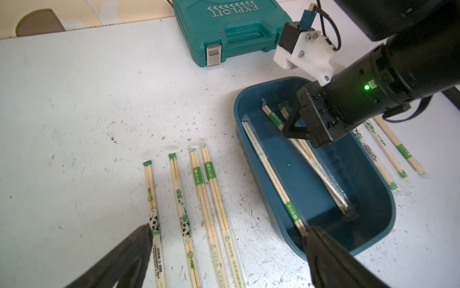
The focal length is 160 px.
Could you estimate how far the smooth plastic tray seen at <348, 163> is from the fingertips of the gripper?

9.8 in

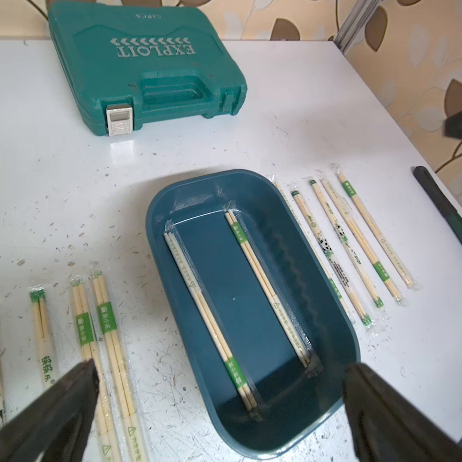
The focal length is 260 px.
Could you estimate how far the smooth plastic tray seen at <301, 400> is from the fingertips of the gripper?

8.5 in

